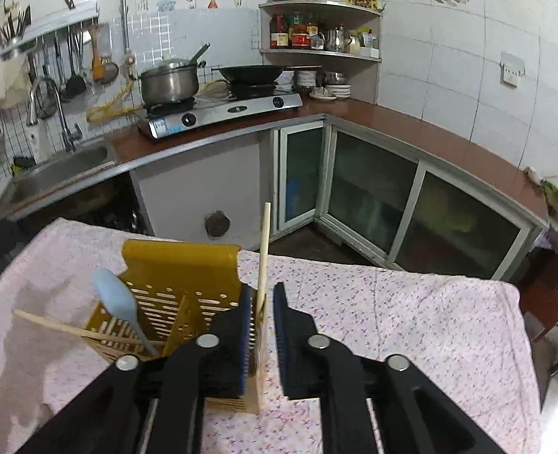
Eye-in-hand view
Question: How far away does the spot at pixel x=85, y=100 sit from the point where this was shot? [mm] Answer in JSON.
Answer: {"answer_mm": 856}

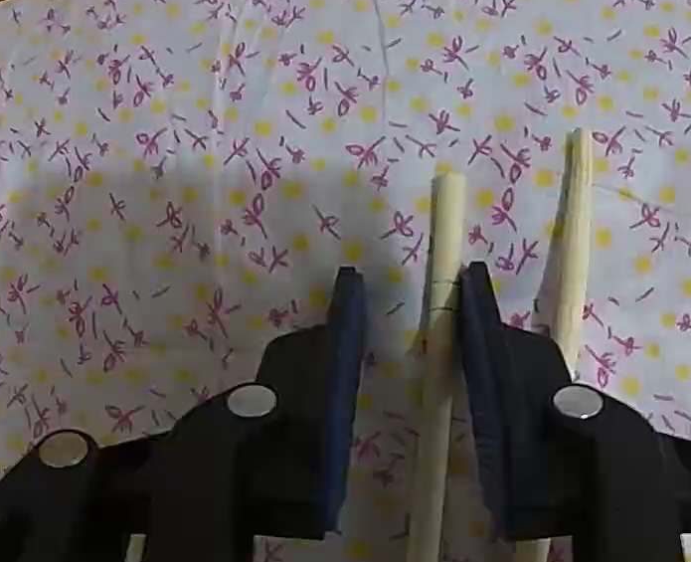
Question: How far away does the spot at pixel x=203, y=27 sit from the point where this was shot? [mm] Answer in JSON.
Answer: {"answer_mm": 153}

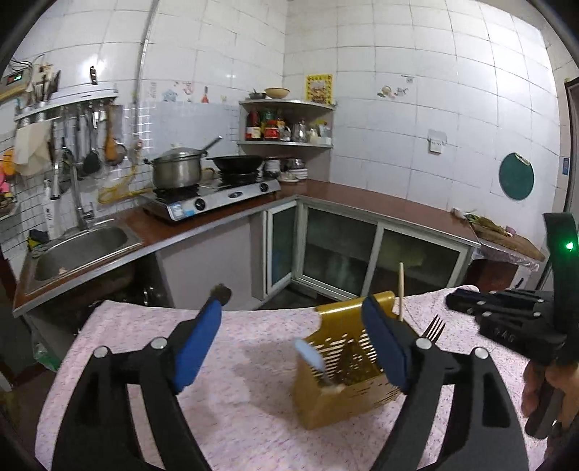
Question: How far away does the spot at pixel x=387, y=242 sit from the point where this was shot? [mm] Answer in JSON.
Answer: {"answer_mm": 1147}

